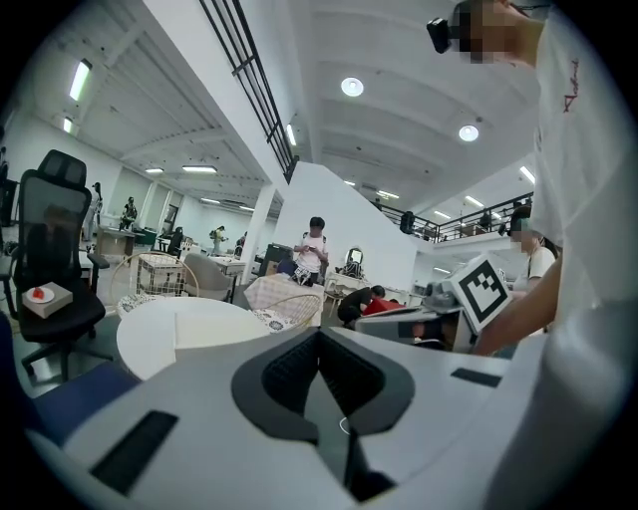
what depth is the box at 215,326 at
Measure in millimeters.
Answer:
336 mm
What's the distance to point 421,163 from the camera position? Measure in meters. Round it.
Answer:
4.97 m
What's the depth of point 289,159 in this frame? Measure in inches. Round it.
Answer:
159 in
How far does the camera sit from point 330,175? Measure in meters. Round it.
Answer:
4.04 m
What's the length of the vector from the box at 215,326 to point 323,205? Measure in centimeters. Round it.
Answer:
399 cm
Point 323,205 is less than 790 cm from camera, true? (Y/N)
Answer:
Y
